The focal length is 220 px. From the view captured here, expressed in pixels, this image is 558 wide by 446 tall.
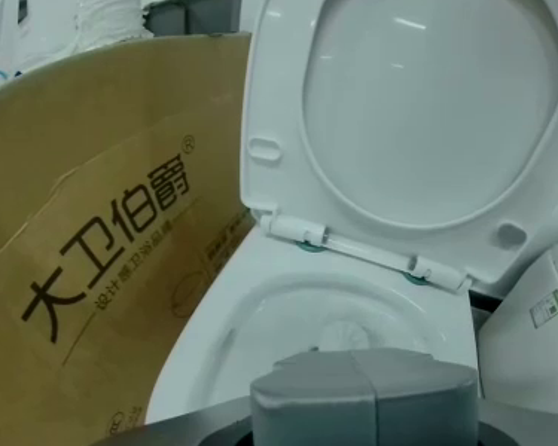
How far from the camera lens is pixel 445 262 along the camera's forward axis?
0.233 meters

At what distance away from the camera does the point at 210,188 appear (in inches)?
20.65

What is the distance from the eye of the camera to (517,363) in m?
0.284

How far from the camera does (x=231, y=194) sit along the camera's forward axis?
0.608 meters

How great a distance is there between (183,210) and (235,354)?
0.299 metres

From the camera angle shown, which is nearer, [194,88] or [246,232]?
[194,88]

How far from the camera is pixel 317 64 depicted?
208 millimetres

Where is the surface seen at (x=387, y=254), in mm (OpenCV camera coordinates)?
(145, 40, 277)

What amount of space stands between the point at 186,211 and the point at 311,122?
1.082 ft

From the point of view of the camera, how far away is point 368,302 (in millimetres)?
313

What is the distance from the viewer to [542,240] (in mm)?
356

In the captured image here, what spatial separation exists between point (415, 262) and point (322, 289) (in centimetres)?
14.5

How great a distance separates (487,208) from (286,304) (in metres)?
0.298

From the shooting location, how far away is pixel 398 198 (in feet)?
0.755

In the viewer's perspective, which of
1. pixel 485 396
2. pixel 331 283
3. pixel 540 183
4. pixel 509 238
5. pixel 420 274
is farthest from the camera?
pixel 485 396

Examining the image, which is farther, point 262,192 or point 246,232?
point 246,232

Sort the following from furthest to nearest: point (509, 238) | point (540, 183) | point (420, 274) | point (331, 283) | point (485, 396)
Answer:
1. point (485, 396)
2. point (331, 283)
3. point (420, 274)
4. point (509, 238)
5. point (540, 183)

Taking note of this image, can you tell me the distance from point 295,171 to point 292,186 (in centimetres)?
2.0

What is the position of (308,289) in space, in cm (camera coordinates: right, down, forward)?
(4.2, 9.8, 32.7)

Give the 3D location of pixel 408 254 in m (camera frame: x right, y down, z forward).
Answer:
(0.169, 0.038, 0.262)

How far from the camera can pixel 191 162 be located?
454 millimetres

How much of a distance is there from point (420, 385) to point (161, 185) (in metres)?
0.444

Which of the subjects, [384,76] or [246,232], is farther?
[246,232]
